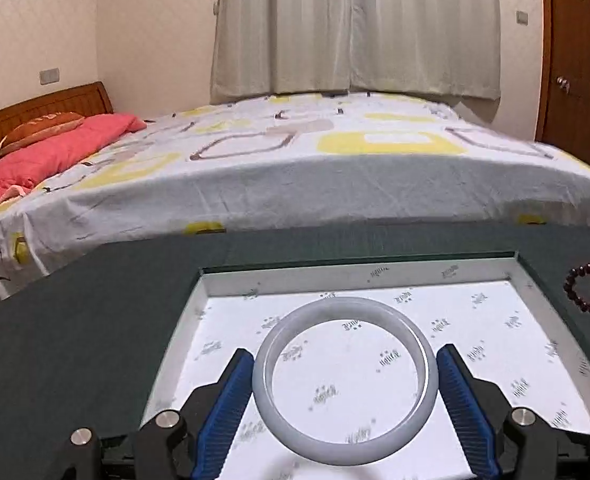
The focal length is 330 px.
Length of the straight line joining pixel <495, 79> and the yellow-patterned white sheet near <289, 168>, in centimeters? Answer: 174.6 cm.
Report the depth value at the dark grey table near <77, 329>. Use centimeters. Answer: 31.2 cm.
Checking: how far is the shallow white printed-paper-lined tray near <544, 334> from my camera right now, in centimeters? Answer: 21.7 cm.
